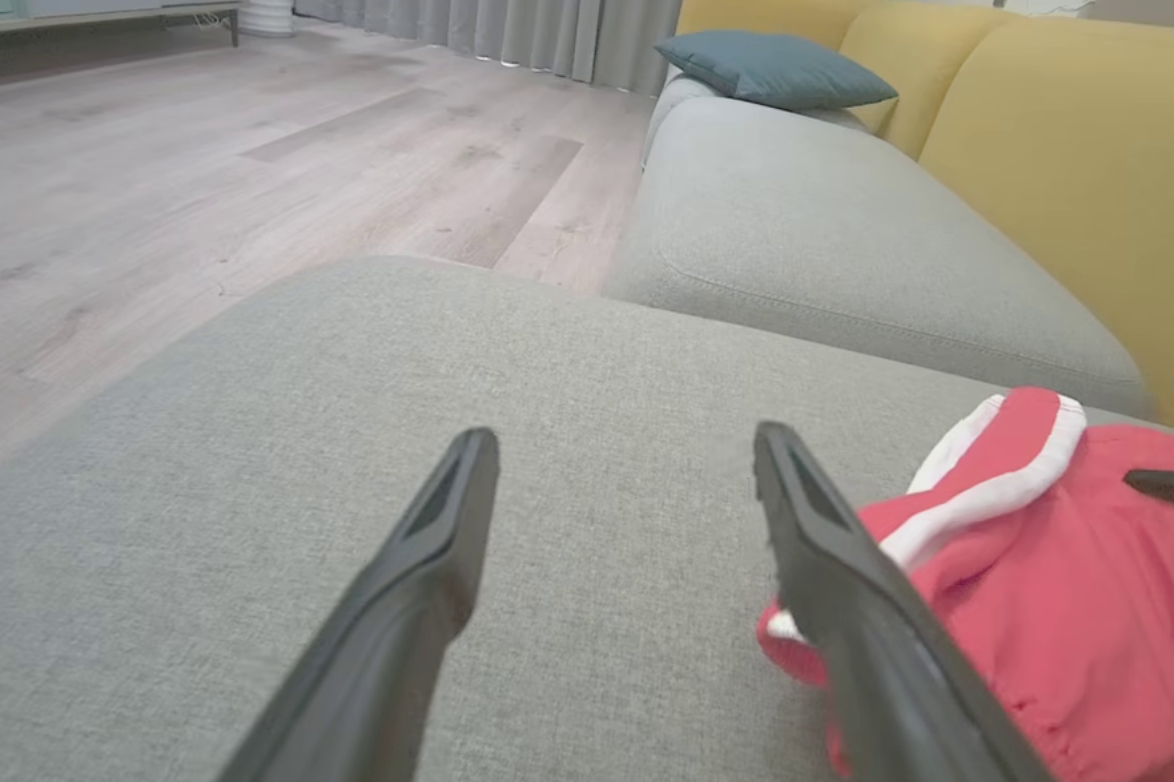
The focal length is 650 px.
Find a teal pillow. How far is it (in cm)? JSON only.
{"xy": [784, 72], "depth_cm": 154.8}
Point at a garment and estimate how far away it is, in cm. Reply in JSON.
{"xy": [1104, 591], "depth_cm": 20.9}
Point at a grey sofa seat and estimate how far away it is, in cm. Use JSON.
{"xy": [801, 238], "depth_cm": 69.1}
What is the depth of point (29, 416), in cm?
74.0
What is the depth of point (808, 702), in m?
0.214
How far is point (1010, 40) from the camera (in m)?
1.247
